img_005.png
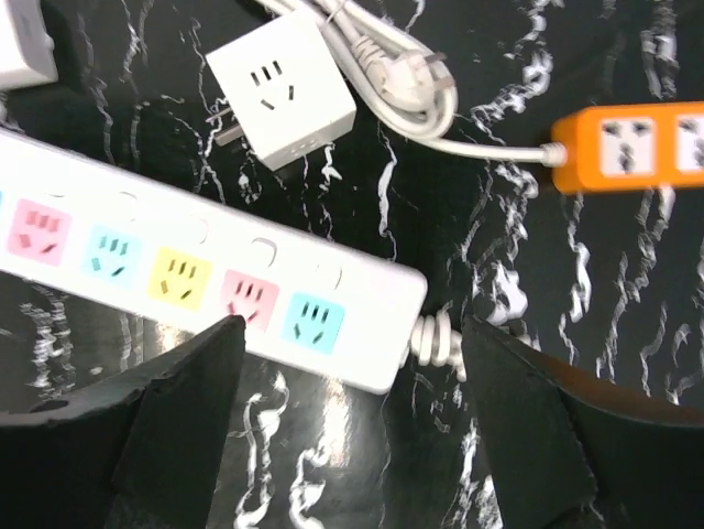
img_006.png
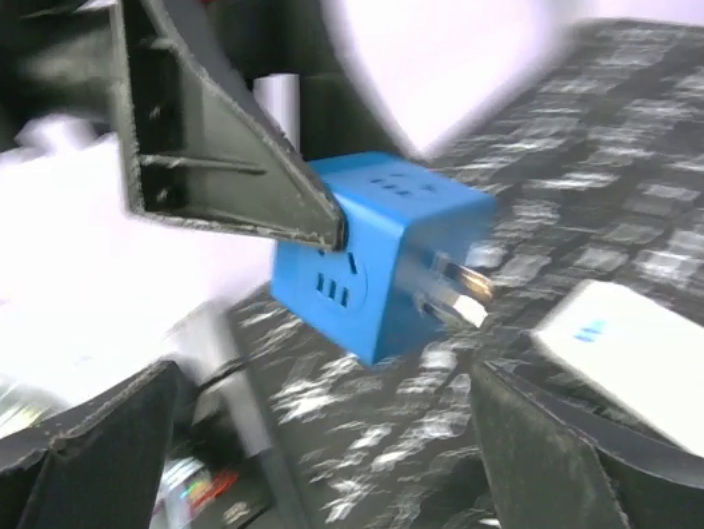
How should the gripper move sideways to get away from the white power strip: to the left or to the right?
left
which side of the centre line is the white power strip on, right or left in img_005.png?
left
